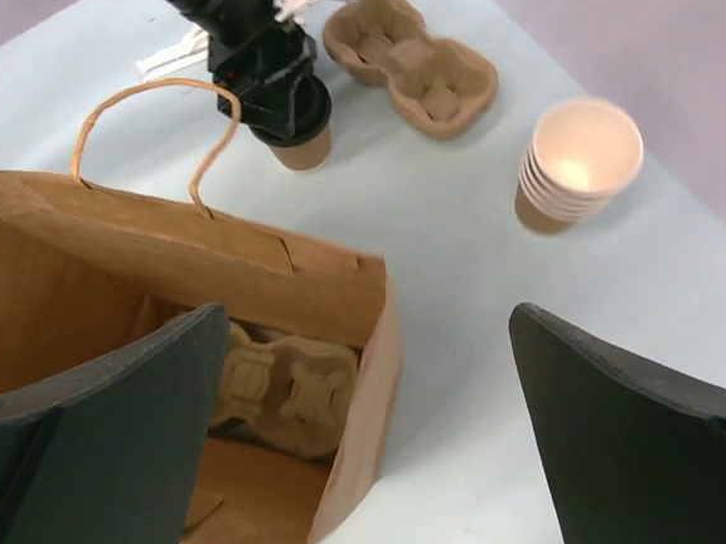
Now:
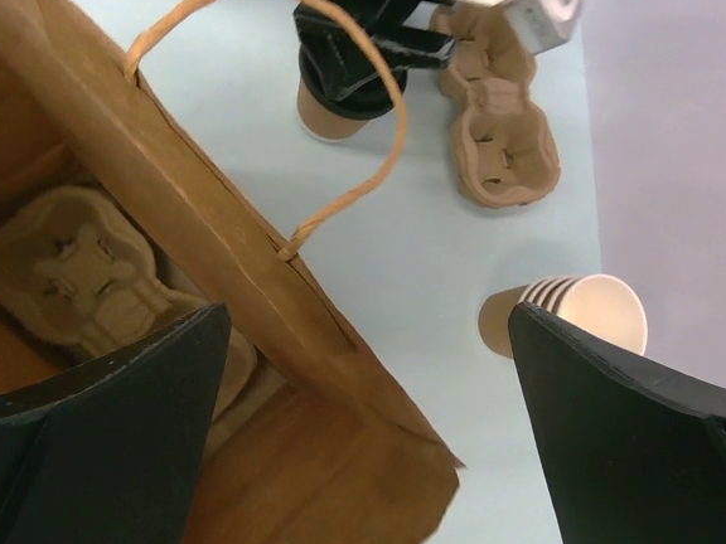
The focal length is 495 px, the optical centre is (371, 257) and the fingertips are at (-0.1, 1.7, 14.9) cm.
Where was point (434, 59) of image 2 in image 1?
[305, 59]
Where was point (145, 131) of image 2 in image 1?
[120, 214]
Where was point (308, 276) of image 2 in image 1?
[227, 217]
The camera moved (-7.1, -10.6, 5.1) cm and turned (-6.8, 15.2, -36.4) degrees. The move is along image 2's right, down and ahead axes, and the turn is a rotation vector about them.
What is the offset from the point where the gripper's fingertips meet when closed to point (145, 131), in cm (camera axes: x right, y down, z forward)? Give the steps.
In image 1: (120, 214)
Lens distortion: small
With the camera's turn undone = (120, 214) rotated by (6.8, -15.2, 36.4) degrees = (38, -76)
Shift in y = -76 − 131 = -207 px
Pixels from centre = -76 − 257 = -333 px
Depth = (focal length × move down − pixels from centre × move ahead) / shift = (495 × (-10.6) − (-333) × 5.1) / (-207) = (-5247 − (-1698.3)) / (-207) = -3548.7 / (-207) = 17.1 cm
Right of the camera = (x − centre x) × depth / focal length = (145 − 371) × 17.1 / 495 = -7.8 cm
Down from the camera = (y − centre y) × depth / focal length = (131 − 257) × 17.1 / 495 = -4.4 cm
From the fingertips = (right, down, depth) − fingertips = (-7.8, -4.4, 17.1) − (-0.1, 1.7, 14.9) = (-7.7, -6.1, 2.2) cm
Between the fingers? no
